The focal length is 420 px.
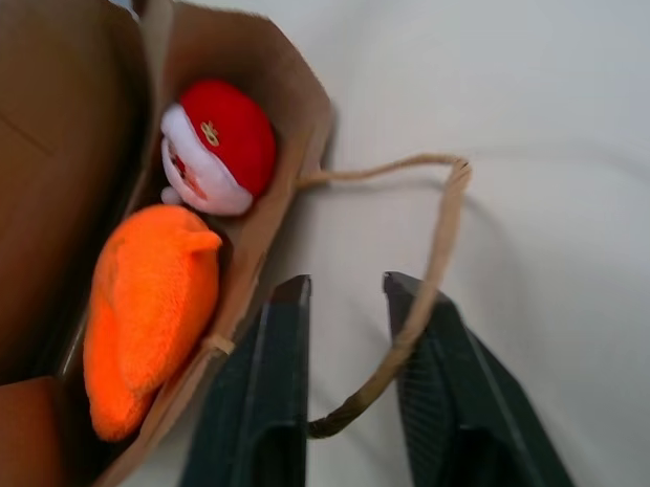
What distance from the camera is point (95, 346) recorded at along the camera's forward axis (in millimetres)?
161

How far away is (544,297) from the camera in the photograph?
0.352ft

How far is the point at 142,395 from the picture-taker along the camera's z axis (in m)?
0.151

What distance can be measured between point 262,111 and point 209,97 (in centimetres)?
2.5

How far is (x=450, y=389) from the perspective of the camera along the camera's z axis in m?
0.062

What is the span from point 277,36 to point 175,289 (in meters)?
0.114

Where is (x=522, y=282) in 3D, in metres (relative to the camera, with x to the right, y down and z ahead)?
(0.053, 0.010, 0.112)

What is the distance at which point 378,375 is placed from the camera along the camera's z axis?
0.075 m

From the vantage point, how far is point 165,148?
0.615ft

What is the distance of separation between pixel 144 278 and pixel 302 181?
7.7 centimetres

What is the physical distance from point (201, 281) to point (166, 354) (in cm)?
3.0

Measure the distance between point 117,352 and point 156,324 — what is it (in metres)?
0.020

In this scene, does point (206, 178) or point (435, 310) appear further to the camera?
point (206, 178)

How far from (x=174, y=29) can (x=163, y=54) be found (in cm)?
1.2

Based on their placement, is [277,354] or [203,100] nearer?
[277,354]

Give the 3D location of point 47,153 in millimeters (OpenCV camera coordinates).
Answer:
(-123, -40, 180)

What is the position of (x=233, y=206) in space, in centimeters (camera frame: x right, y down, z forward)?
(-4.1, -1.6, 18.4)

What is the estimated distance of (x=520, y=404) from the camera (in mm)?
62

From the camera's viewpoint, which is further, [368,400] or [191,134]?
[191,134]

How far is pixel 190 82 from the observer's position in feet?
0.600

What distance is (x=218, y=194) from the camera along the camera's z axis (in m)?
0.180
